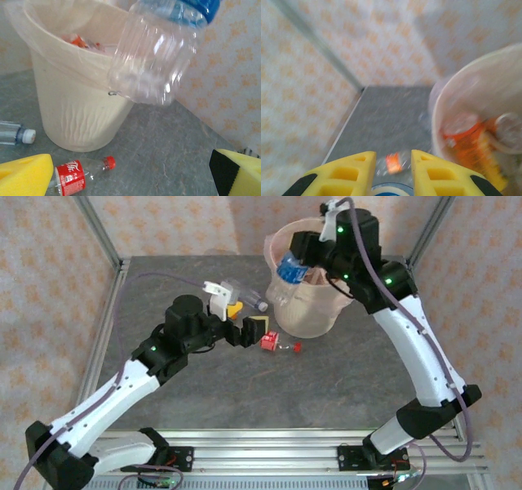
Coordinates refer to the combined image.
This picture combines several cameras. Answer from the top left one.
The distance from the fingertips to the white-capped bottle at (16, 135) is thirty-six centimetres.
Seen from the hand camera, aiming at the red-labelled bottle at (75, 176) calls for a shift down.
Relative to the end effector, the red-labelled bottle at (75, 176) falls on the left.
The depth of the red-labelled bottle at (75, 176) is thirty-two centimetres.
